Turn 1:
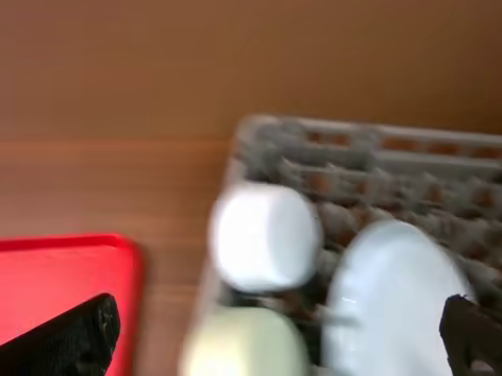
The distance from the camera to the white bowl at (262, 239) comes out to 298 millimeters.
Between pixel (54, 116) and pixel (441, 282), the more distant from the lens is pixel (54, 116).
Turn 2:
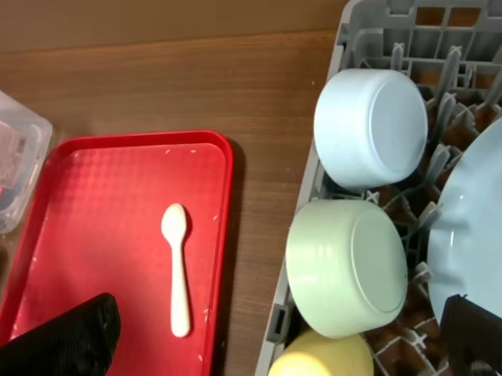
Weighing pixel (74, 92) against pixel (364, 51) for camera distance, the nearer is pixel (364, 51).
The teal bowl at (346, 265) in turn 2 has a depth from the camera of 234 millimeters.
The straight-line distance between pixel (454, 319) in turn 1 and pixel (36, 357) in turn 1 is 96 millimeters.
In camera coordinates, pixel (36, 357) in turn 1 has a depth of 68 millimeters.
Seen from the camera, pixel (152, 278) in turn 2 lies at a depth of 424 millimeters.
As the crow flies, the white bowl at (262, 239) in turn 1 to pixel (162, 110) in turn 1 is 279 millimeters.
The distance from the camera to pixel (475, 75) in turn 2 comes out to 360 millimeters.
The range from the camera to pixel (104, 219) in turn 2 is 475 millimeters.
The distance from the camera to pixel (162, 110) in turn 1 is 488 millimeters.
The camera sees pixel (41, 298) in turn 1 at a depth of 427 millimeters.
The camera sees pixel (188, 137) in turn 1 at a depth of 537 millimeters.
